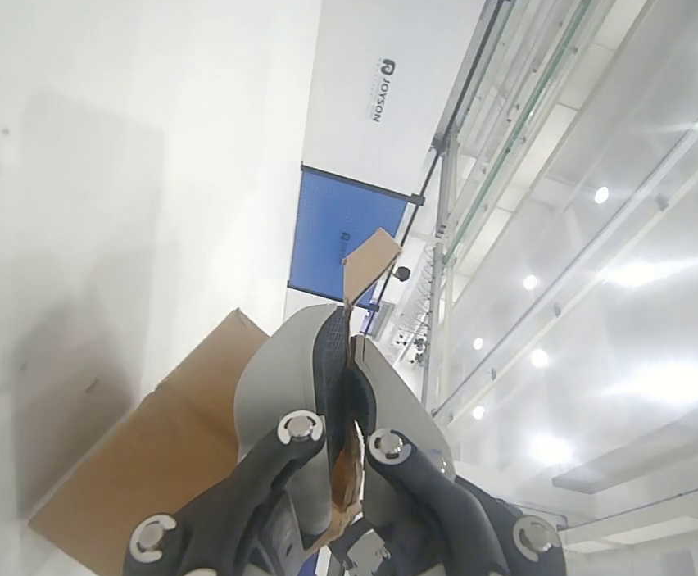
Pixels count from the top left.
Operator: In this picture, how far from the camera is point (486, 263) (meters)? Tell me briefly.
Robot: Estimated at 6.5 metres.
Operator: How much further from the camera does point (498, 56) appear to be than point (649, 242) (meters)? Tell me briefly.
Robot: It's 0.8 metres farther away.
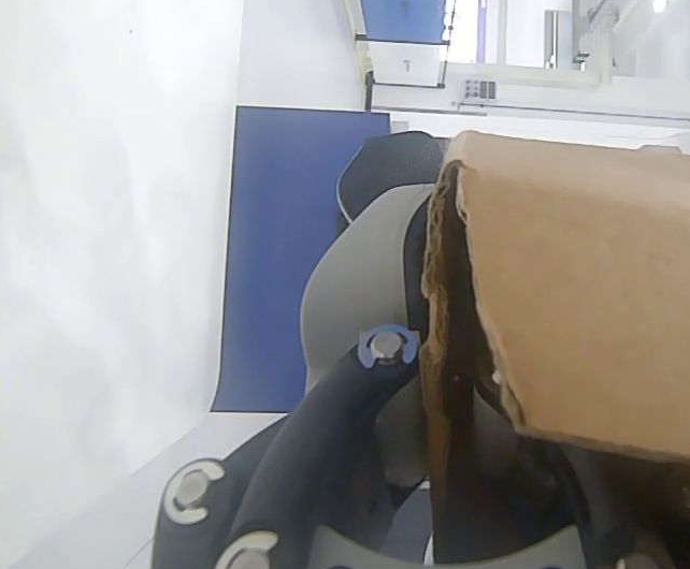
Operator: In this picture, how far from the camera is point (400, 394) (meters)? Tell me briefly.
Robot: Estimated at 0.1 metres.
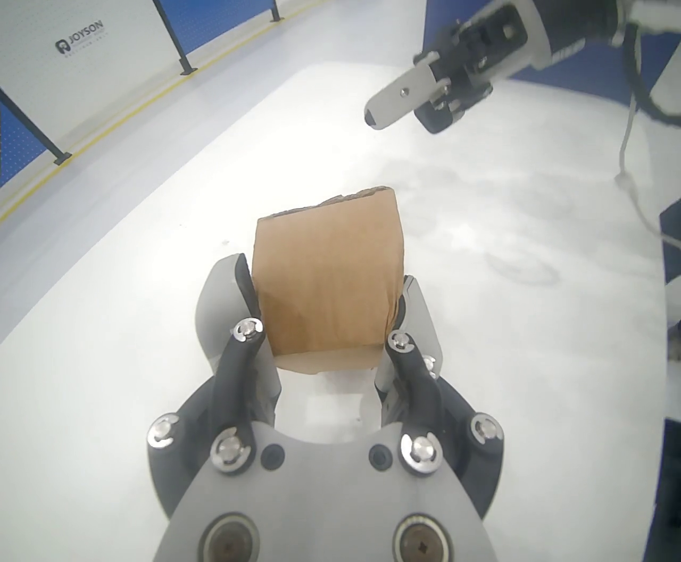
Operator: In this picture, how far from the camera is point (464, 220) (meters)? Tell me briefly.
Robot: Estimated at 0.3 metres.
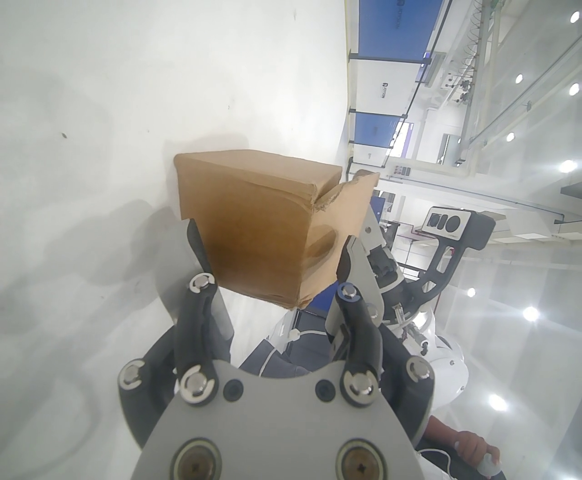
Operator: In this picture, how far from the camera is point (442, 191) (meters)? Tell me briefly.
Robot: Estimated at 4.8 metres.
